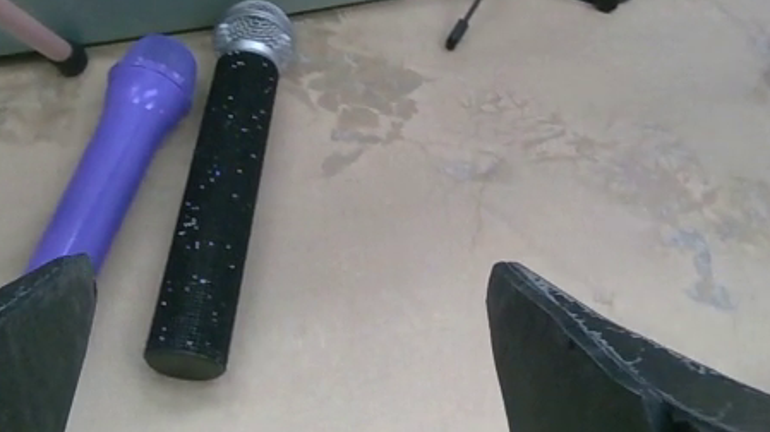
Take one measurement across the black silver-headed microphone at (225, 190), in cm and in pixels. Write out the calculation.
True size ≈ 3.7 cm
Endpoints: (187, 182), (256, 197)
Size in the image = √((256 − 187)² + (197 − 182)²) = 71 px
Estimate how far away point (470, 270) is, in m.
0.431
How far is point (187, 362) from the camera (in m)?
0.339
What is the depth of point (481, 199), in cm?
46.4
